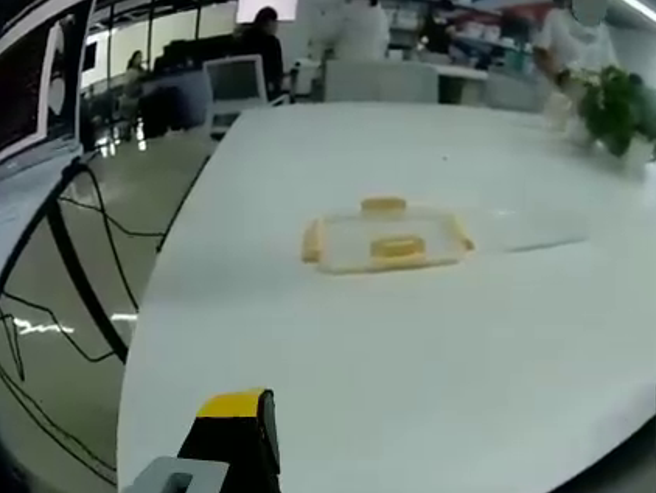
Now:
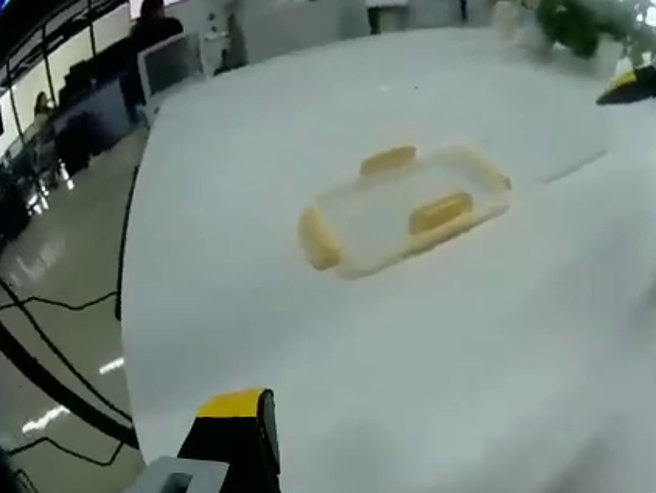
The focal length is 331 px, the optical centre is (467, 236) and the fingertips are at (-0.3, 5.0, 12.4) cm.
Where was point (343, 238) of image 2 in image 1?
[327, 245]
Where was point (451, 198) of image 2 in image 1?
[406, 239]
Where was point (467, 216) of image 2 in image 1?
[419, 257]
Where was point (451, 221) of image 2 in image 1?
[405, 256]
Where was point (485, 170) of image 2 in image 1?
[454, 230]
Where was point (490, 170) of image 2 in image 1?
[457, 231]
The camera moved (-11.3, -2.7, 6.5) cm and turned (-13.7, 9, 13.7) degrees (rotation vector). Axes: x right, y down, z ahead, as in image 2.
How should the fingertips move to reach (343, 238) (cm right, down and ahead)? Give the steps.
Match in image 1: (327, 245)
Lens distortion: small
Without the rotation = (327, 245) rotated by (13.7, -9, -13.7) degrees = (256, 206)
Shift in x = 256 - 343 = -87 px
Pixels from centre = 256 - 467 = -211 px
Depth = (focal length · move right - pixels from centre · move ahead) / shift = (331 · (-11.3) - (-211) · 6.5) / (-87) = (-3740.3 - (-1371.5)) / (-87) = -2368.8 / (-87) = 27.2 cm
Right of the camera ≈ -10.7 cm
Down from the camera ≈ 0.2 cm
Offset = (right, down, depth) - fingertips = (-10.7, 0.2, 27.2) - (-0.3, 5.0, 12.4) = (-10.4, -4.8, 14.8) cm
Between the fingers? no
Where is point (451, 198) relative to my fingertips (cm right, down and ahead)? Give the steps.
Match in image 1: (406, 239)
Lens distortion: small
Without the rotation = (406, 239) rotated by (13.7, -9, -13.7) degrees = (341, 180)
Shift in x = 341 - 451 = -110 px
Pixels from centre = 341 - 467 = -126 px
Depth = (focal length · move right - pixels from centre · move ahead) / shift = (331 · (-11.3) - (-126) · 6.5) / (-110) = (-3740.3 - (-819)) / (-110) = -2921.3 / (-110) = 26.6 cm
Right of the camera = (x - centre x) · depth / focal length = (451 - 467) · 26.6 / 331 = -1.3 cm
Down from the camera = (y - centre y) · depth / focal length = (198 - 236) · 26.6 / 331 = -3.1 cm
Offset = (right, down, depth) - fingertips = (-1.3, -3.1, 26.6) - (-0.3, 5.0, 12.4) = (-1.0, -8.1, 14.2) cm
Between the fingers? no
